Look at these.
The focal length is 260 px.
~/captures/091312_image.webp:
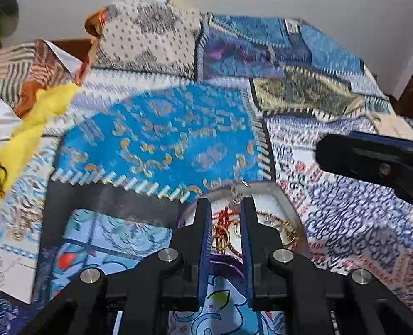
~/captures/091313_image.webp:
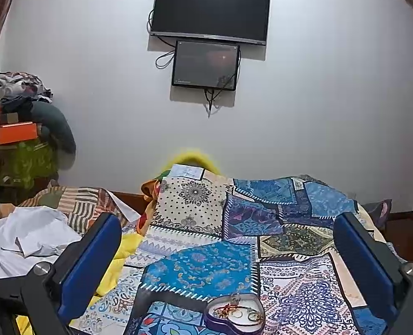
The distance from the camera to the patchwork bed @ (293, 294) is 16.7 in.
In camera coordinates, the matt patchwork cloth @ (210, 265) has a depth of 20.4 in.
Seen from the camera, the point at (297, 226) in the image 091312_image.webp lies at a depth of 7.7 in.
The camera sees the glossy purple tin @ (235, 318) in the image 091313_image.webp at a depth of 14.3 in.
